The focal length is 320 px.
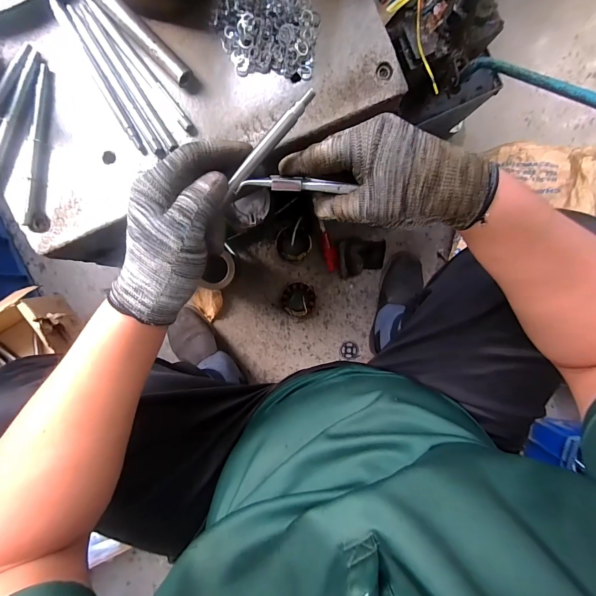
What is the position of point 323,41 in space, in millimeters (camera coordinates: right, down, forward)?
(29, -291, 366)

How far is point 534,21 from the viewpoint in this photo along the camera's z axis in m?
0.802

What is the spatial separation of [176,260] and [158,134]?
188mm

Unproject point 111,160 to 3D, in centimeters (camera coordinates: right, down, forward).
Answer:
(-20.2, -14.9, 34.9)

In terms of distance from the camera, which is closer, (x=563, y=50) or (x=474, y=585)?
(x=474, y=585)

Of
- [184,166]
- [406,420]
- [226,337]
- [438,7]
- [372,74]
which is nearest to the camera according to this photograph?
[184,166]

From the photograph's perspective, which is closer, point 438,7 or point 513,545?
point 513,545

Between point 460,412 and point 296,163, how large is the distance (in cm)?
36.0

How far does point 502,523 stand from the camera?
0.678ft

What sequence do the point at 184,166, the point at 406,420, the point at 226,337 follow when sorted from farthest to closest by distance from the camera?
the point at 226,337 > the point at 406,420 > the point at 184,166

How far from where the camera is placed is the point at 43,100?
13.15 inches

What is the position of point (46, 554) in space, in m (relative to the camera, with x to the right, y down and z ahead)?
(-0.207, 0.211, 0.266)

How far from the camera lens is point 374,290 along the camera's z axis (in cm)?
83.9

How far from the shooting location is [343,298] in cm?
82.8

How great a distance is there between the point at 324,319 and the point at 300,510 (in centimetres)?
56.6

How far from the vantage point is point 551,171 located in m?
0.671

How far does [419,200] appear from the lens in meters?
0.243

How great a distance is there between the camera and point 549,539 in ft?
0.643

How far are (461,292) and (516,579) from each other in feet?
0.993

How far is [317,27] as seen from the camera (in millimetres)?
363

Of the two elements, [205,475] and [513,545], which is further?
[205,475]

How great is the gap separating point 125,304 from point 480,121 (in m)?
0.971

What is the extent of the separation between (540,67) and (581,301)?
1.012 meters
